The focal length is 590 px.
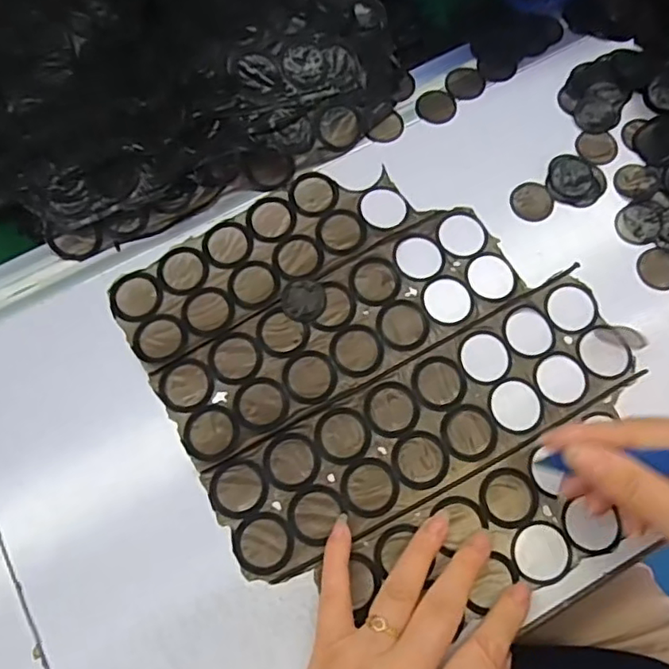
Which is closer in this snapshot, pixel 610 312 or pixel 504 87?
pixel 610 312

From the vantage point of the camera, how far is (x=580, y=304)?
366 mm

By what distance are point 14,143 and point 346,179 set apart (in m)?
0.214

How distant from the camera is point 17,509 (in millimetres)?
336

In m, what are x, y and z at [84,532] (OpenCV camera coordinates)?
(-0.142, 0.112, 0.332)

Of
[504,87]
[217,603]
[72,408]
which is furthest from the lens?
[504,87]

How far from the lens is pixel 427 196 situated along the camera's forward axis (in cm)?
38.9

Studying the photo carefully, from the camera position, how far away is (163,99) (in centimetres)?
37.4

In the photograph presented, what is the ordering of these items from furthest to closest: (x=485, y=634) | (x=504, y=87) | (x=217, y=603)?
1. (x=504, y=87)
2. (x=217, y=603)
3. (x=485, y=634)

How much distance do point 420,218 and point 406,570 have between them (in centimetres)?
21.5

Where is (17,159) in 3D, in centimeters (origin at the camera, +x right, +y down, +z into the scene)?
(-20.0, -11.1, 37.0)

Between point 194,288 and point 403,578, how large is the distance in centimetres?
21.0

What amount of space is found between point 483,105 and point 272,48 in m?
0.148

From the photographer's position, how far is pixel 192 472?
33.8cm

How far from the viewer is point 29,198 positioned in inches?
14.26

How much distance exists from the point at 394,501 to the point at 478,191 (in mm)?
207

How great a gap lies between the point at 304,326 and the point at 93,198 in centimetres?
15.6

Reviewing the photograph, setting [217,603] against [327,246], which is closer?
[217,603]

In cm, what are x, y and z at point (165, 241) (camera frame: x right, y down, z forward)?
(-11.0, -6.1, 38.2)

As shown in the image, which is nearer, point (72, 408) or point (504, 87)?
point (72, 408)

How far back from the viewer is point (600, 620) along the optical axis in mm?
389

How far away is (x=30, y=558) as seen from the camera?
12.89 inches

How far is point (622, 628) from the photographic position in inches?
15.18
